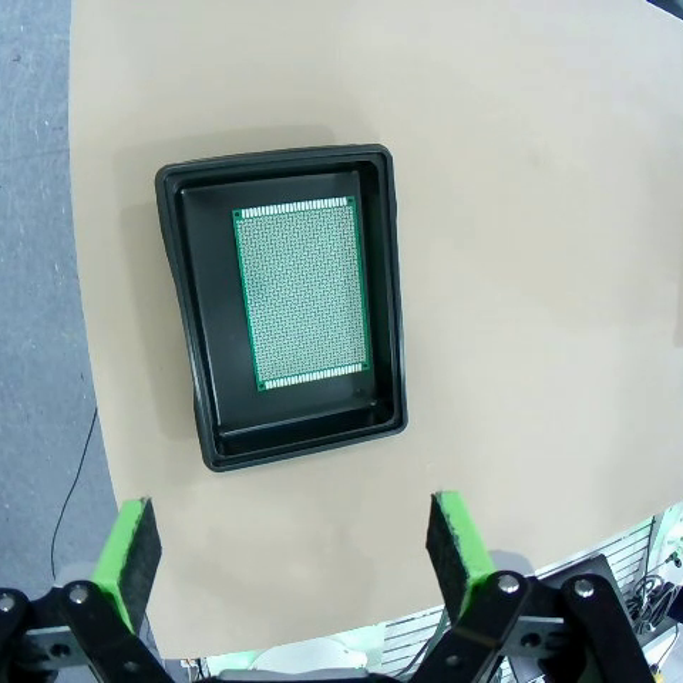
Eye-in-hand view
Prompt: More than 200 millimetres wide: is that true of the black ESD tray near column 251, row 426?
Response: No.

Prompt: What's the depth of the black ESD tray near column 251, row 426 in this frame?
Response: Looks like 345 millimetres.

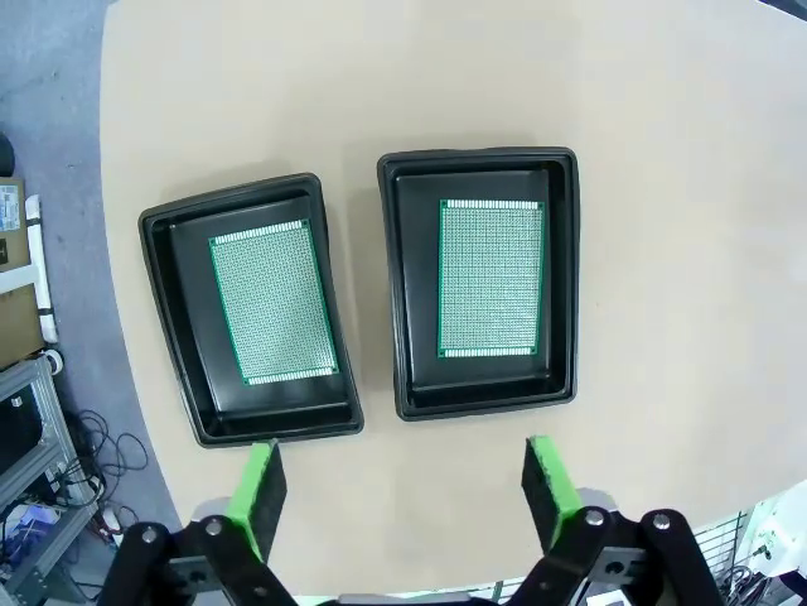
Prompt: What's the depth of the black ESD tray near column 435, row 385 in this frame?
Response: Looks like 354 millimetres.

